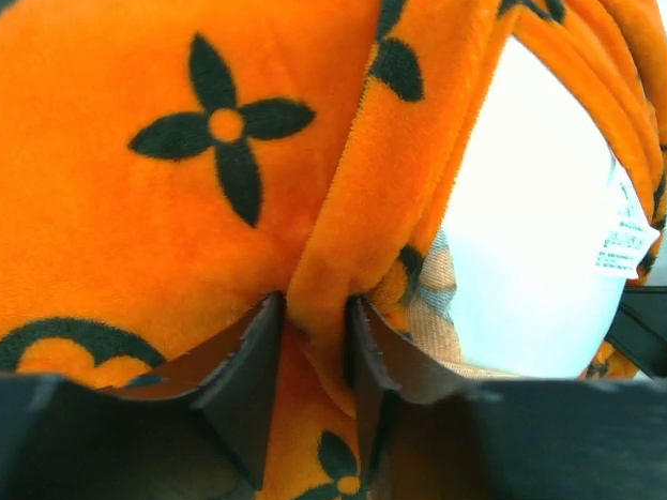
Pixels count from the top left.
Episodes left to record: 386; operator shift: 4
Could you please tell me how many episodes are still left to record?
386 episodes
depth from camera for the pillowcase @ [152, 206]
137 mm
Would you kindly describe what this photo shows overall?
A dark two-fingered gripper is pinching a fold of orange fabric decorated with dark flower-like motifs. To the right, a smooth white object like a pillow, with a white printed tag beside it, is partly wrapped in the fabric.
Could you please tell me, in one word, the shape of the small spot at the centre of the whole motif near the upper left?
Round
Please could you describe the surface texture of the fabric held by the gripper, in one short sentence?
It looks soft and plush, like velvet.
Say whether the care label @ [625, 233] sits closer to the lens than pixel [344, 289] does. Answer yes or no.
no
